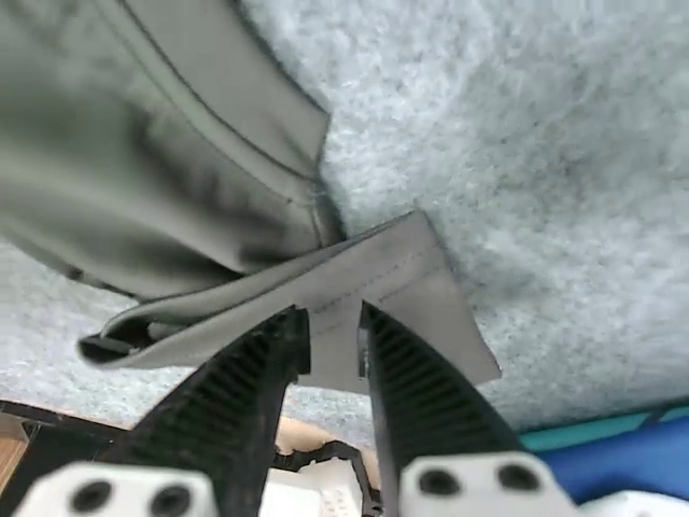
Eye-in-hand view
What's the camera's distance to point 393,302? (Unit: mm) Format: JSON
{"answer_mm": 160}
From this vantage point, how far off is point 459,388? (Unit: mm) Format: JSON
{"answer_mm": 99}
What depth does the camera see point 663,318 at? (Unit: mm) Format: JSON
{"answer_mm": 161}
